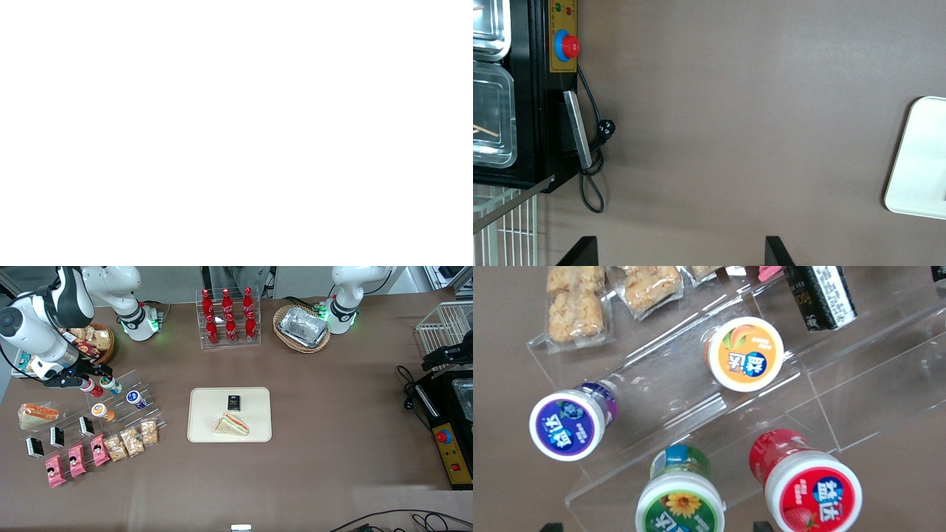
How far is the red-lidded bottle at [812, 495] displaced sideways from the gripper fingers? A rough figure will do. Maybe 9 centimeters to the right.
How far must you still advance to be level with the red-lidded bottle at [812, 495]? A rough figure will do. The red-lidded bottle at [812, 495]: 4 centimeters.
I need to know whether the green gum at [680, 515] is less than 9 centimeters from the hand's fingertips. True or false? true
